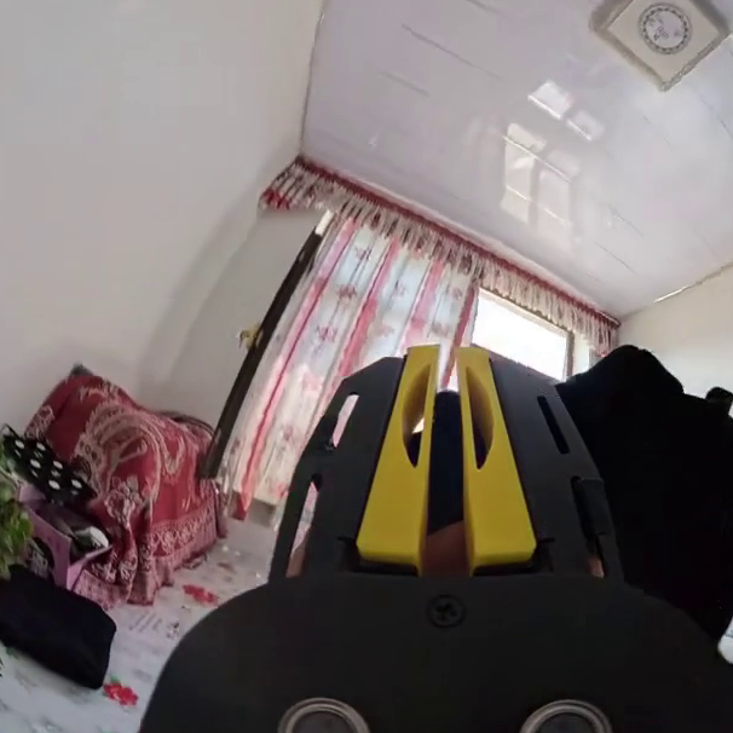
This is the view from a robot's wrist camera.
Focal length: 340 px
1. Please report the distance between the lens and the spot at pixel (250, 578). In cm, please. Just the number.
156.2
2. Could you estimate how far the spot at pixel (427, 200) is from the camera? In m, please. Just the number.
2.607
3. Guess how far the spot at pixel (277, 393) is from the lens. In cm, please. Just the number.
226.1
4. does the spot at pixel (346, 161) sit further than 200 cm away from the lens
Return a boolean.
True
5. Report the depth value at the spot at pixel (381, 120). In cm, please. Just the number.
202.0
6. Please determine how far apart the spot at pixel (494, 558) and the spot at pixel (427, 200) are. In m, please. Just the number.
2.956
